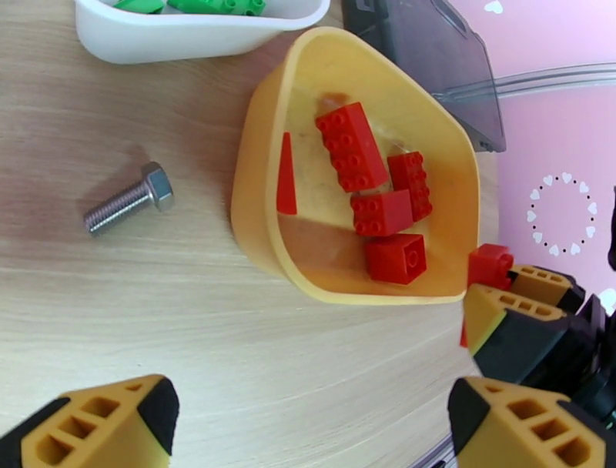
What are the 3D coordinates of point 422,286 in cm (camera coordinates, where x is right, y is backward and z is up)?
(10.1, -27.9, -4.1)

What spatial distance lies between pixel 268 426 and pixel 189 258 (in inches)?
5.46

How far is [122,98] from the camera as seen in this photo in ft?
0.48

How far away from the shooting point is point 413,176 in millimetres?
279

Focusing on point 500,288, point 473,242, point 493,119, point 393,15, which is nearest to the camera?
point 500,288

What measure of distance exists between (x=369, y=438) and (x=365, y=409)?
47mm

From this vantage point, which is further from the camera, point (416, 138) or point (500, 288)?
point (416, 138)

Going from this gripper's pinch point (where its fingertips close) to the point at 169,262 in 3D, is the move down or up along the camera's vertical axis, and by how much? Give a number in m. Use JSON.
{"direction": "up", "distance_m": 0.036}

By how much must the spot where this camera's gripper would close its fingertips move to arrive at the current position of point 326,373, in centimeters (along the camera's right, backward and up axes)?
(1.1, -15.8, -6.0)

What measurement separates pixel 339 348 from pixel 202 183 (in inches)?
6.59

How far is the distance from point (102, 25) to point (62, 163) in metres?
0.08

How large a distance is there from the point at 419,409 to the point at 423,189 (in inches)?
10.72

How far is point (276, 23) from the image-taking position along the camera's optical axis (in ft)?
0.45

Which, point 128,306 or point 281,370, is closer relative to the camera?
point 128,306

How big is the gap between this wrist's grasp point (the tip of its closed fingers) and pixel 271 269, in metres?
0.10

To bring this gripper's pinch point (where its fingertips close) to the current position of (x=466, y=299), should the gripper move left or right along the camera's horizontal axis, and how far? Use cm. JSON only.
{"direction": "right", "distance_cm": 9.1}

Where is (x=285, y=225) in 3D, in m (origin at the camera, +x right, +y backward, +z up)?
(-0.017, -0.218, 0.010)

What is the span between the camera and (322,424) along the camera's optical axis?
24.6 centimetres

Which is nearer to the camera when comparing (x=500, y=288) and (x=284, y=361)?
(x=500, y=288)

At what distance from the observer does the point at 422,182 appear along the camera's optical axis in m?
0.29

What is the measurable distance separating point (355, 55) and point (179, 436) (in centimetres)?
27.5

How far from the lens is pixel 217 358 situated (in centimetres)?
18.9

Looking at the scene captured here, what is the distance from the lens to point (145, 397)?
0.07 m

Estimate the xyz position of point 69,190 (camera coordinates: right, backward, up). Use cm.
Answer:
(-12.7, -13.1, 2.6)

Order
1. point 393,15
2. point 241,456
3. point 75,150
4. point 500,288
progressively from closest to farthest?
point 75,150 → point 500,288 → point 241,456 → point 393,15

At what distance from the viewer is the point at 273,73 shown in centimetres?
16.1

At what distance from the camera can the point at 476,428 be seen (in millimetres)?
72
